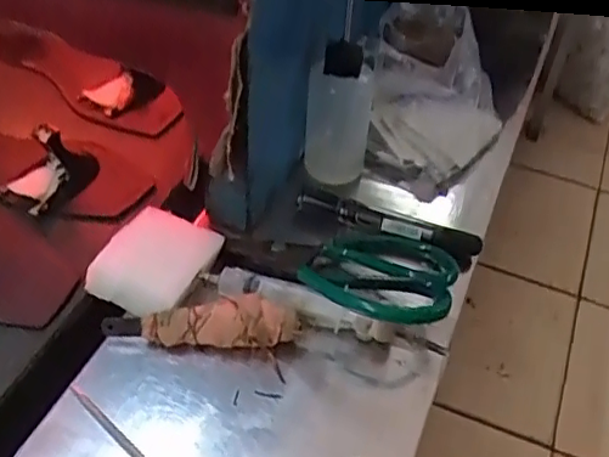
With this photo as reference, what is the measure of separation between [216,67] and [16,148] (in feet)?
0.871

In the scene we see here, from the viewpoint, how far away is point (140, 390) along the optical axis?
16.16 inches

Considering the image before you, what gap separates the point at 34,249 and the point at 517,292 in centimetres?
118.0

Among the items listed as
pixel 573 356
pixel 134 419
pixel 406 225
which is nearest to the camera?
pixel 134 419

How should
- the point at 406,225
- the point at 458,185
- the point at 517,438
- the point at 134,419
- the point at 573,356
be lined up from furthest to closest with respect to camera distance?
the point at 573,356, the point at 517,438, the point at 458,185, the point at 406,225, the point at 134,419

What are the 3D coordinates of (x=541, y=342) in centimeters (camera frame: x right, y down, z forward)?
(50.4, 24.2, 146.2)

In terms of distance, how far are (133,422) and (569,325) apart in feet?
4.296

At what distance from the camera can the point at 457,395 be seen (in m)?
1.332

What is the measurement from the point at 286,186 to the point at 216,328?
0.623 ft

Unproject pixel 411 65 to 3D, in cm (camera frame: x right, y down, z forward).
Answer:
(8.7, -13.3, 56.4)

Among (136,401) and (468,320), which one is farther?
(468,320)

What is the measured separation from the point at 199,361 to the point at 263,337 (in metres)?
0.041

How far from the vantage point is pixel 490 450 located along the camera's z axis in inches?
50.69

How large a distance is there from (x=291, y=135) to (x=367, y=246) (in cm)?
13.2

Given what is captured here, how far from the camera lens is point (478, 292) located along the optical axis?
1.477 m

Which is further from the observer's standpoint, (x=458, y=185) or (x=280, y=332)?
(x=458, y=185)

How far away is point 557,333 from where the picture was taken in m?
1.492

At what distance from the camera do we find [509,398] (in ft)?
4.470

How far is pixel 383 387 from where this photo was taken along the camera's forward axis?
1.442 ft

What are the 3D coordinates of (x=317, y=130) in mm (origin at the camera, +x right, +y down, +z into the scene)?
(11, -82, 584)

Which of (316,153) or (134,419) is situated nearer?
(134,419)

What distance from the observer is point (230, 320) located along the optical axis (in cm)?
42.7

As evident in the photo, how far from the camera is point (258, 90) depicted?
57.4cm
